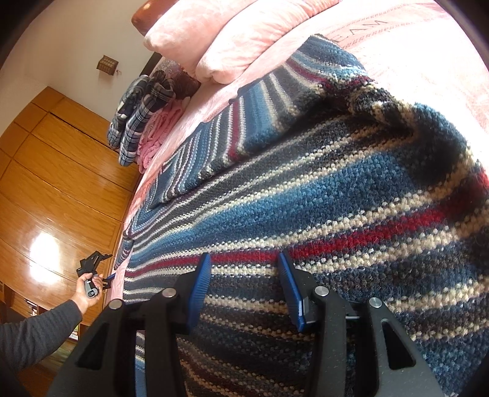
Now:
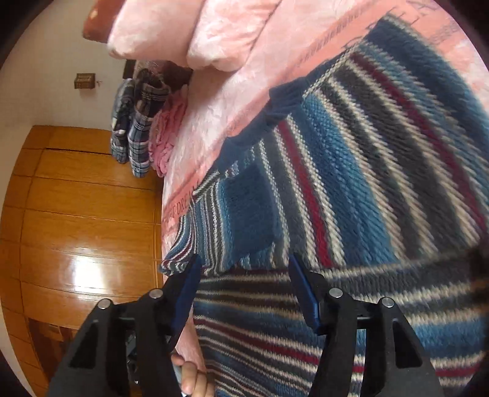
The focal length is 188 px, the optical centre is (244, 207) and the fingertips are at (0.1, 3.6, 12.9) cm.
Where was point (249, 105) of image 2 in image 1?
[225, 102]
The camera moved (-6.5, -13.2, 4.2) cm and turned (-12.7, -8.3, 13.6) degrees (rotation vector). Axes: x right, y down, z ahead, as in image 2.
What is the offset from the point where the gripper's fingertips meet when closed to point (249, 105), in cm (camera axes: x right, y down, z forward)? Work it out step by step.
Match in image 1: (225, 102)
Lens distortion: too large to triangulate
Depth ≈ 27.9 cm
Right of the camera ≈ 0.8 cm
Down from the camera ≈ -16.9 cm
From the fingertips = (right, down, depth) - fingertips = (0.8, -16.9, 27.9) - (0.1, 3.6, 12.9) = (0.7, -20.5, 15.0) cm
Between the fingers? no
